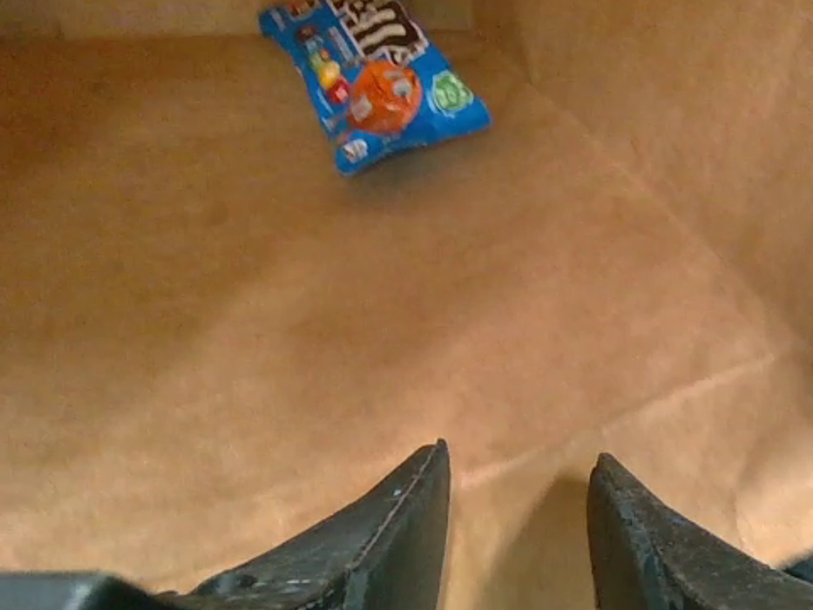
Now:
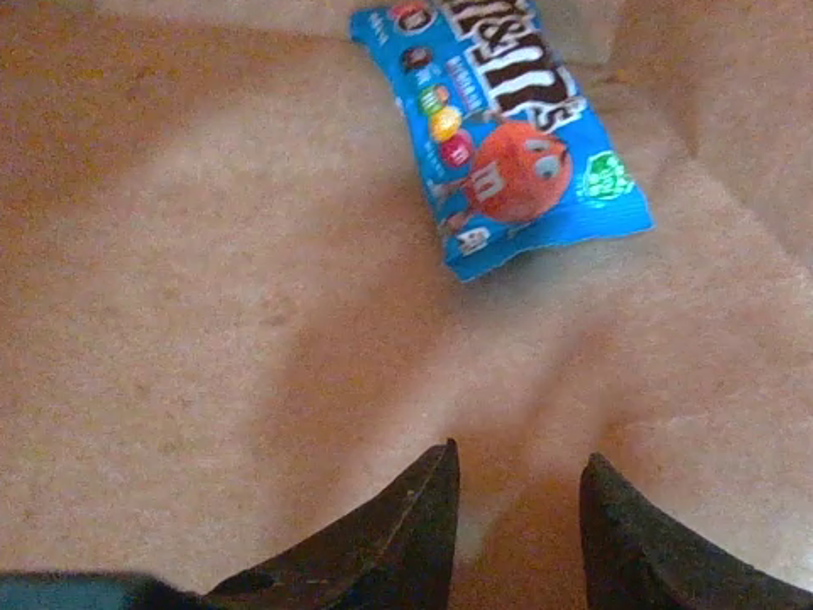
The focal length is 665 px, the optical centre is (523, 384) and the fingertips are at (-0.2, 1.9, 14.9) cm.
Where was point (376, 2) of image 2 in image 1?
[275, 2]
